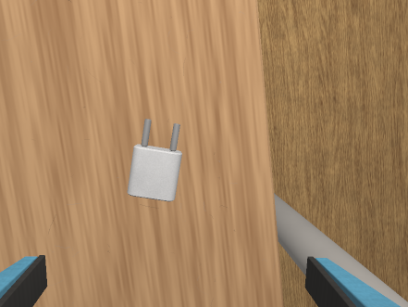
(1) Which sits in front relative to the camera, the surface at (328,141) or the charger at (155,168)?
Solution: charger at (155,168)
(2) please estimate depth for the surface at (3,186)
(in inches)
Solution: 6.3
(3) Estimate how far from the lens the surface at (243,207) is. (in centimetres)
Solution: 18.2
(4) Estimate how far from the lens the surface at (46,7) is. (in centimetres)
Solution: 14.5
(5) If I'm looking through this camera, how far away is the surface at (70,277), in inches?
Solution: 6.9
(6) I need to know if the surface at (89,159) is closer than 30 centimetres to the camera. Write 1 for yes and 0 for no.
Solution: 1
